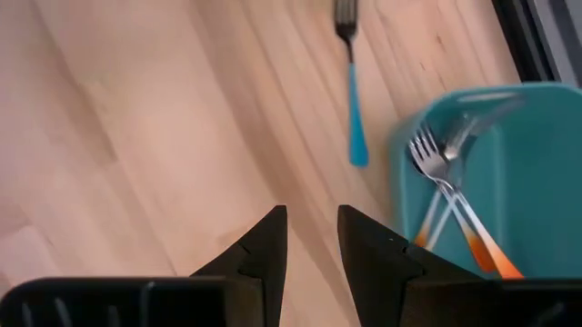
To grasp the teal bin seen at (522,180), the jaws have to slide right.
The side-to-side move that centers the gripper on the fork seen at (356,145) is 2.1 inches to the right.
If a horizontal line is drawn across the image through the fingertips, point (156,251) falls below it.
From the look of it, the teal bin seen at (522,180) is 10.9 inches from the camera.
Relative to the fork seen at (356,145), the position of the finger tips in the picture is lower.
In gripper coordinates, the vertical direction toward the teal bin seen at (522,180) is down.
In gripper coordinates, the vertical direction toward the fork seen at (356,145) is down.
